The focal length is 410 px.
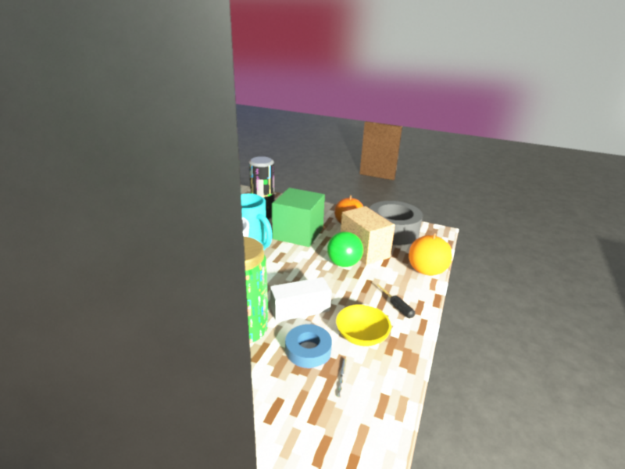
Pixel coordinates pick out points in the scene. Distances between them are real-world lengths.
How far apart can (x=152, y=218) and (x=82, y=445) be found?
0.209 m

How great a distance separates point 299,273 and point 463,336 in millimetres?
1435

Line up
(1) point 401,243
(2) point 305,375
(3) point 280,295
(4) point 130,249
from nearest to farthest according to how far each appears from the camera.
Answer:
(4) point 130,249 → (2) point 305,375 → (3) point 280,295 → (1) point 401,243

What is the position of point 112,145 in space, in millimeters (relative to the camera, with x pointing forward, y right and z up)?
(208, -101, 45)

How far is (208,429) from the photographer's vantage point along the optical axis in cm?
32.8

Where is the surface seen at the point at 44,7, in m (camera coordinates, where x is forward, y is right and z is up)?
(0.176, -0.114, 0.097)

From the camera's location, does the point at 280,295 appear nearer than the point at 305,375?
No

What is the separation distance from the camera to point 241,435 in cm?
33.8

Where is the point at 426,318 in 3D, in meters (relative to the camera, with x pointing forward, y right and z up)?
(0.662, 0.182, -0.135)

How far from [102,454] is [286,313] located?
0.344 meters

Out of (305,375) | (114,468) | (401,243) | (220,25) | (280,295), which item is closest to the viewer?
(220,25)

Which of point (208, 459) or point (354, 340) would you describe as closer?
point (208, 459)

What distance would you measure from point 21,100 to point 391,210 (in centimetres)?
79.3

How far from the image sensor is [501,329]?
77.76 inches

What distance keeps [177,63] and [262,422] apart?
42.6cm

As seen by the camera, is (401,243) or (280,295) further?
(401,243)

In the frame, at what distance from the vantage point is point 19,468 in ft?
1.046

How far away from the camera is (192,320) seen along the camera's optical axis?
272mm

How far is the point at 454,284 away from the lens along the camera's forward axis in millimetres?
2272

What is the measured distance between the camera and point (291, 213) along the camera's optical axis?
81.3cm

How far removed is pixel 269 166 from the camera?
87.0cm

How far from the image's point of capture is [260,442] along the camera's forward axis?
18.51 inches

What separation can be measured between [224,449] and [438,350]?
5.457 ft
